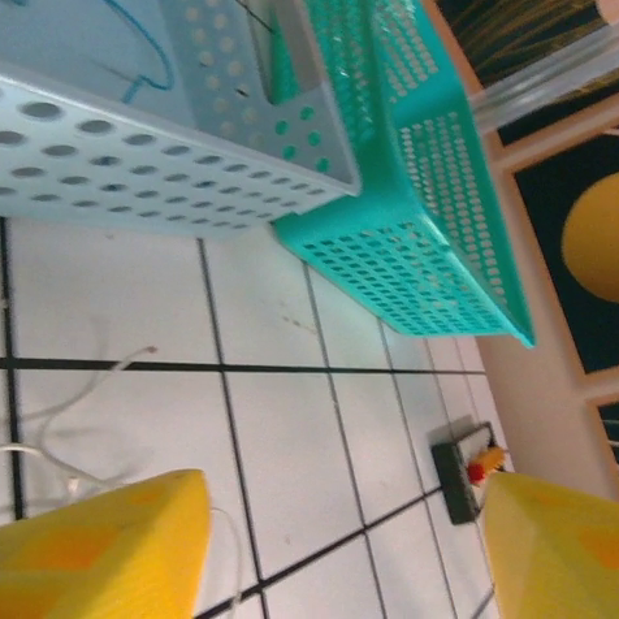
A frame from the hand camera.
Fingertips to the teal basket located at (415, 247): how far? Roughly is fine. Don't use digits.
Nine inches.

